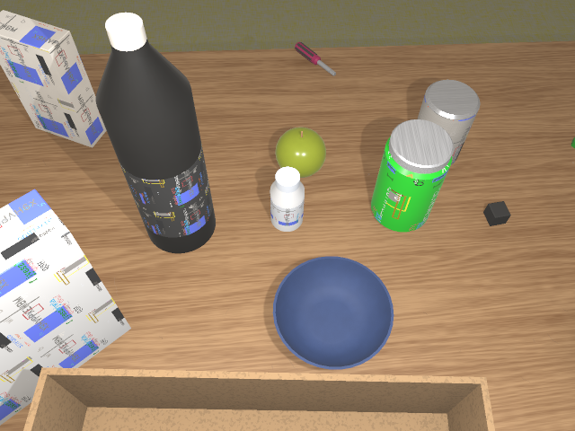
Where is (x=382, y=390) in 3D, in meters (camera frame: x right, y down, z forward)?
(0.090, 0.166, 0.500)

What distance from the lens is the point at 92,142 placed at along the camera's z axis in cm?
77.1

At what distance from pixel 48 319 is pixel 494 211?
1.783ft

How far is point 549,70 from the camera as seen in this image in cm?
88.6

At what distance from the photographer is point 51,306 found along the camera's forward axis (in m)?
0.496

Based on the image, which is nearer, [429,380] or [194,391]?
[429,380]

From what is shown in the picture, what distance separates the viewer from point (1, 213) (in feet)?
1.493

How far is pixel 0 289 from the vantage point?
0.436 metres

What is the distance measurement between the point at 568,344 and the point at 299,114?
1.605 ft

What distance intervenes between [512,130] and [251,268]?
1.528 ft

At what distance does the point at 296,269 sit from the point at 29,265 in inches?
11.32

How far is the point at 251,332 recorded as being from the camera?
62.6cm

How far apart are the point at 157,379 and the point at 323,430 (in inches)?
7.59

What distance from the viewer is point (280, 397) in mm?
529

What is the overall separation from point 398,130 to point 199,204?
0.247 m

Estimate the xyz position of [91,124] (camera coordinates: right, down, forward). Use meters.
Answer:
(-0.271, -0.126, 0.753)

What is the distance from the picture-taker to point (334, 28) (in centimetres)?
207.8

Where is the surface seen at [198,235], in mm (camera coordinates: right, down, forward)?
(-110, 25, 665)

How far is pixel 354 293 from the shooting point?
644 millimetres
